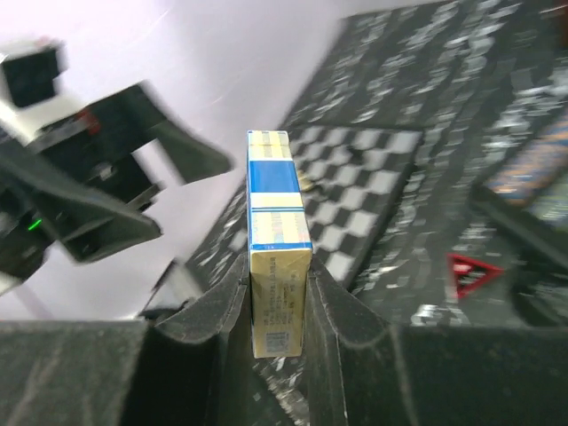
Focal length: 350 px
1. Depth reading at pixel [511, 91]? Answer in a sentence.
The scene depth at pixel [511, 91] is 470 mm.
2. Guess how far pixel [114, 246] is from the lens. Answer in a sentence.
From the lens, pixel [114, 246] is about 253 mm away.
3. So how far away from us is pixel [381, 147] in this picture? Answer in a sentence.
The distance between the lens and pixel [381, 147] is 554 mm.
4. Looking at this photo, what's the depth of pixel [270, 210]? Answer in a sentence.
Pixel [270, 210] is at a depth of 131 mm.
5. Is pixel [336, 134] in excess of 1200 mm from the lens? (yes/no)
No.
